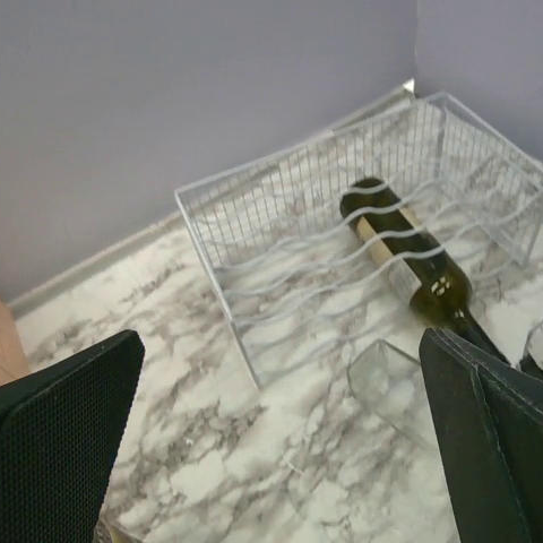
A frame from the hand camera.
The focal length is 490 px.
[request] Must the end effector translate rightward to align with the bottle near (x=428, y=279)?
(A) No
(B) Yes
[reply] B
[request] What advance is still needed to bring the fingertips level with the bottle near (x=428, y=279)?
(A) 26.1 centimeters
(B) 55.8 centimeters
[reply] A
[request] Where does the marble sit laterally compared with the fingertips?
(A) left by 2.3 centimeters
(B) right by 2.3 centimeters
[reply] A
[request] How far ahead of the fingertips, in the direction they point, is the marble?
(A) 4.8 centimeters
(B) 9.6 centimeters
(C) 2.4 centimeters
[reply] B
